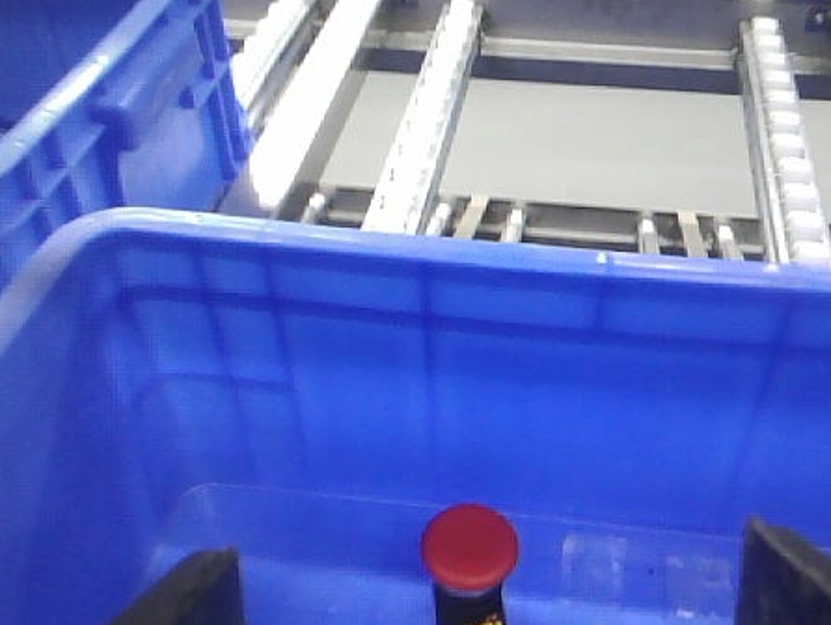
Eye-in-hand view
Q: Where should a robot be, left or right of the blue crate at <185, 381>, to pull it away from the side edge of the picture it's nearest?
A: right
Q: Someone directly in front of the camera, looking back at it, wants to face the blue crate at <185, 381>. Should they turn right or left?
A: right
